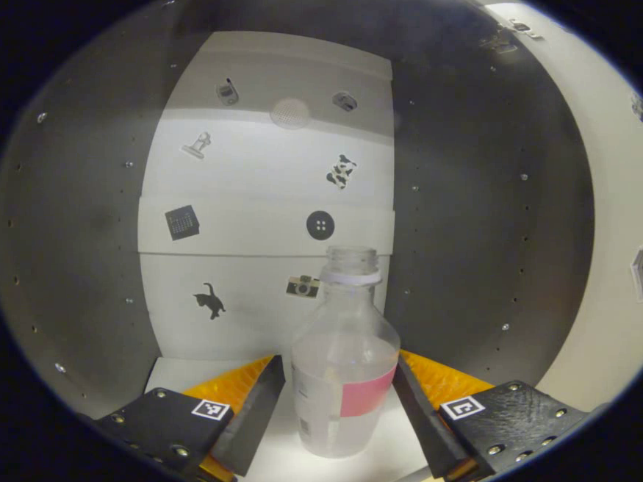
depth reading for the bottle at pixel (343, 369) ... 0.100 m
farther object (point (323, 332) | point (217, 260)) ... point (217, 260)
camera depth of point (333, 359) ... 0.103 m
point (200, 390) depth (from camera) ... 0.086 m
estimated 3D distance, the bottle at pixel (343, 369) to point (333, 359) ... 0.008 m
point (332, 371) depth (from camera) ... 0.100 m
point (323, 332) / point (353, 101) distance ... 0.400 m
point (377, 367) vs point (353, 101) farther ... point (353, 101)
